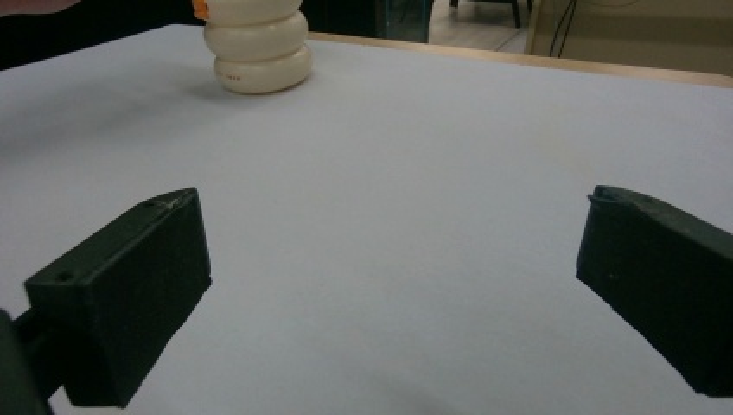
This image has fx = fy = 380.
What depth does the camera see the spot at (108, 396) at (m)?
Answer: 0.062
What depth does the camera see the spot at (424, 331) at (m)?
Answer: 0.161
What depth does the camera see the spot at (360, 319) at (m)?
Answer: 0.168
